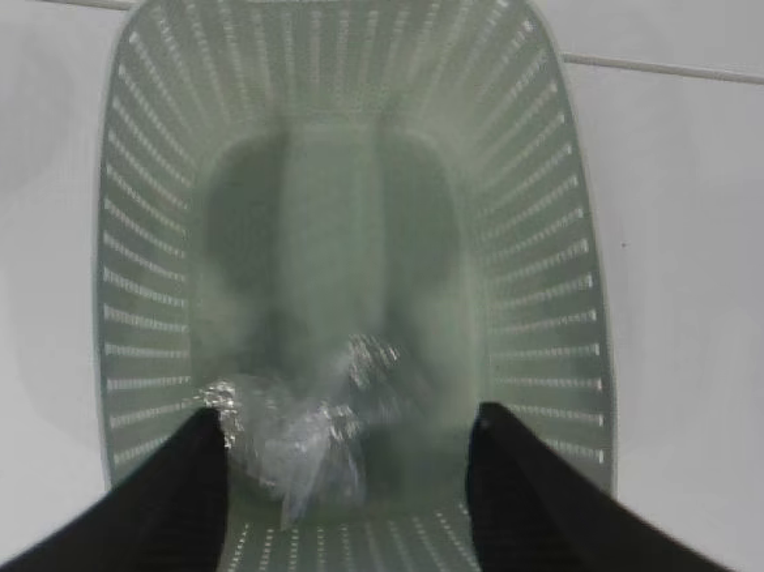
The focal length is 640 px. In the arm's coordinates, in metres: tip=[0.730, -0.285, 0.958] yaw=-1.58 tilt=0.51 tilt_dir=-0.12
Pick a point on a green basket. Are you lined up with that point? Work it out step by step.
Green basket: at (546, 197)
Going straight down, the gripper lands at: (316, 378)
Gap right in the picture ≈ 0.083 m
Gap up in the picture ≈ 0.068 m
Picture right, in the arm's axes = (cos(yaw), sin(yaw)) = (cos(-1.58), sin(-1.58)) = (-0.009, -1.000)
Picture up, in the arm's axes = (-sin(yaw), cos(yaw)) = (1.000, -0.009)
Move = gap right × picture right + gap up × picture up = 0.083 × (-0.009, -1.000) + 0.068 × (1.000, -0.009) = (0.067, -0.084) m
New position = tip + move = (0.730, -0.285) + (0.067, -0.084) = (0.797, -0.369) m
Length of the move = √(0.067² + (-0.084)²) = 0.107 m
Lined up (within 0.02 m)? 0.107 ≥ 0.02, so no
